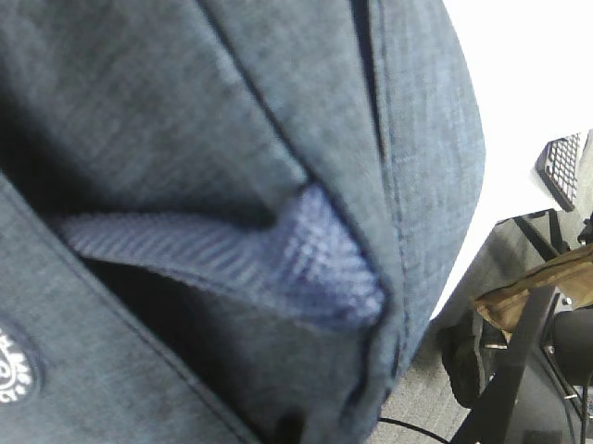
[request] which is deeper point (421, 407) or point (550, 193)
[reply] point (421, 407)
[request] Need depth of point (535, 201) from the camera. (in m)
[reply] 0.842
[request] Point (568, 235) or point (544, 203): which one is nearer the camera?
[reply] point (544, 203)
[request] Say whether point (570, 275) is located less than 2.3 meters from the camera that shot this.
[reply] Yep
[request] How far would I have to move to get from point (544, 203) to point (535, 201) in a straight line? (in m)
[reply] 0.015
[request] I'd like the distance from the camera to point (462, 318). (in m)
[reply] 1.291
[request] Distance between point (462, 318) and point (570, 275) please
(in m)
[reply] 0.295
